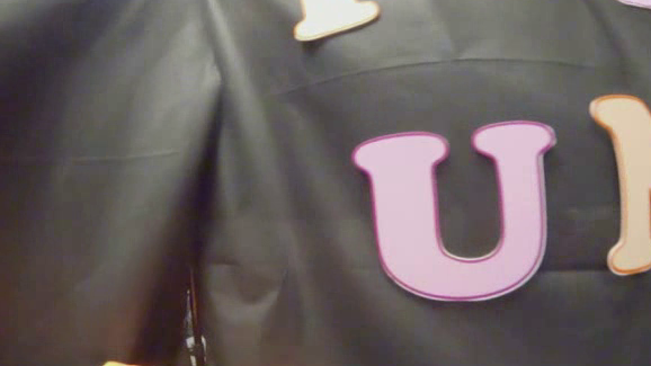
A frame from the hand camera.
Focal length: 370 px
### what is distance of point (278, 137) to the camera
64.4 cm

### Measure point (222, 332) to point (440, 178), straight line.
47.8 cm

### Tell me the distance from the viewpoint to point (110, 16).
53.8 cm

### Work out how far point (362, 303) is from the camera's viewpoint.
57.7 cm

### camera to point (109, 188) longer than camera to point (222, 332)? (Y/N)
N

### Checking: how far is point (440, 178) from my camera right now?
54.0 cm

### At what distance from the camera does point (69, 219) appear?
43.1 cm

